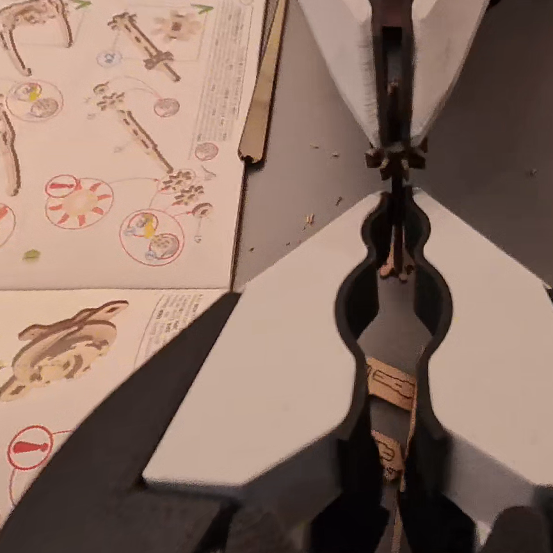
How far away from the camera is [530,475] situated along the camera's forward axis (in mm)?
61

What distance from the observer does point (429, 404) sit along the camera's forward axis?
7.2 cm

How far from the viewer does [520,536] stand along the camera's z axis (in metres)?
0.055

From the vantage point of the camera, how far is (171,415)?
3.17 inches

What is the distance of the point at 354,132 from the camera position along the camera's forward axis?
205mm

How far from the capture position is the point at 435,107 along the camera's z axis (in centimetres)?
10.9

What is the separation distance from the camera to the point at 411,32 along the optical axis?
0.105 metres

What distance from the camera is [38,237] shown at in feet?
0.658

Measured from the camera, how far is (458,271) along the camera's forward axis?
0.095 m
